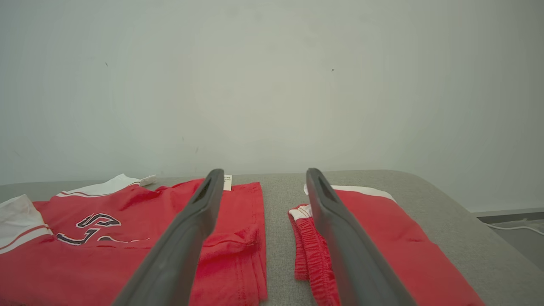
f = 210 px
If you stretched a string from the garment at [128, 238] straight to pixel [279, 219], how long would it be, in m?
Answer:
0.196 metres.
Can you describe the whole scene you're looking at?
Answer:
Red and white clothes lie on a grey surface against a plain, pale wall. The one on the left has dark lettering or numbers outlined in white, and the one on the right has a gathered, elastic-looking edge. Two dark gripper fingers reach in from the bottom of the view.
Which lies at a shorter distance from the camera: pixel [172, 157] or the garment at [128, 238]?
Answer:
The garment at [128, 238].
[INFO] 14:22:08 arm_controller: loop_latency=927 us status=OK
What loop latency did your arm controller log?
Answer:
The logged loop latency was 927 us.
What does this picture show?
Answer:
It shows my gripper's two dark fingers in front of red and white clothing laid on a grey surface, with a pale wall behind.
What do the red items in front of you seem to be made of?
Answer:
Fabric
